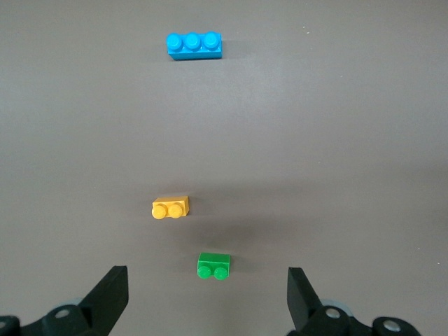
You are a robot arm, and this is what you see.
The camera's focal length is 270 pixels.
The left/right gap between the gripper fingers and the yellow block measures 106 mm to the left.
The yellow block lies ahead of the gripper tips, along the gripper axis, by 350 mm.
